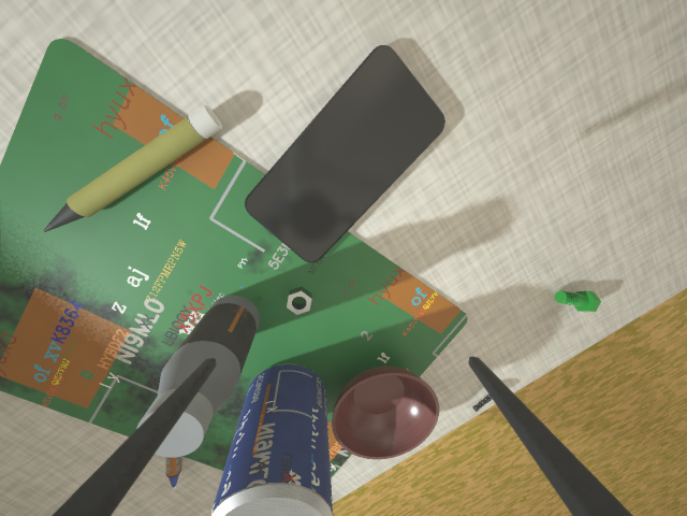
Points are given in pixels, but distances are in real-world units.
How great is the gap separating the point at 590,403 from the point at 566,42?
5.151ft

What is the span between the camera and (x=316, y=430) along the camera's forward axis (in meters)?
0.20

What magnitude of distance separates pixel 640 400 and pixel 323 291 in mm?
1776

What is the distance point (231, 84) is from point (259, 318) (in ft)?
0.58

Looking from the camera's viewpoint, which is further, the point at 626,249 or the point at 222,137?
the point at 626,249

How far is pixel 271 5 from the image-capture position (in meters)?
0.18

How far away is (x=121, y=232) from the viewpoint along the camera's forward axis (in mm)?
205

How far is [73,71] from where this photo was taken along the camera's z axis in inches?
6.83

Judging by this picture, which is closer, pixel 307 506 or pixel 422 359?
pixel 307 506

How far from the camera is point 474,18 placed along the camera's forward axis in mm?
190

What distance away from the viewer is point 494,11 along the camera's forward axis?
0.623 feet

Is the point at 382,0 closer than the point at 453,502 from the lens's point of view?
Yes

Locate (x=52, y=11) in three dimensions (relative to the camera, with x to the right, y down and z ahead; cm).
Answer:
(-17.7, -15.0, 16.6)

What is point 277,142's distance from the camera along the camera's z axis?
0.20m

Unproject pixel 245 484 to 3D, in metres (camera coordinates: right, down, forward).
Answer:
(-0.056, 0.129, 0.155)

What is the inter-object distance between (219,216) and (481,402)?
1.029ft

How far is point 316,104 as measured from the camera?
0.20m
